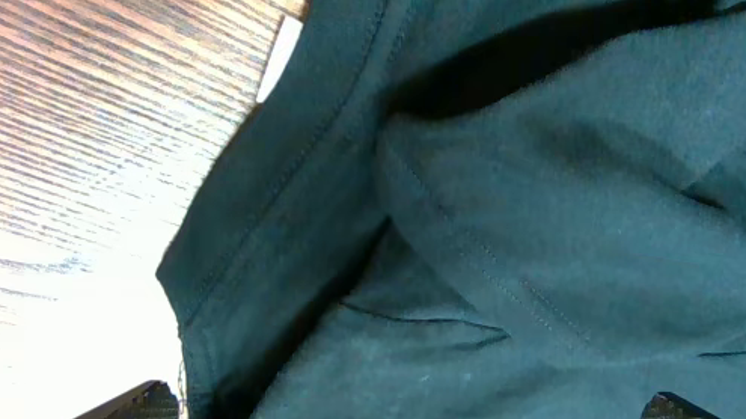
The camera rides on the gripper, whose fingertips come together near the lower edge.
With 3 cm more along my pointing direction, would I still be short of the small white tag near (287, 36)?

Yep.

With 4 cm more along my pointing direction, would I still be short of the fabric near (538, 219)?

Yep.

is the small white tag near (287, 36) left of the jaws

Yep.

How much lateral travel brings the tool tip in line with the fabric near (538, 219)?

Right: 41 mm.

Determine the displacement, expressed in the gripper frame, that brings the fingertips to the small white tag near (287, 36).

Left: 34 mm, up: 62 mm, forward: 76 mm.

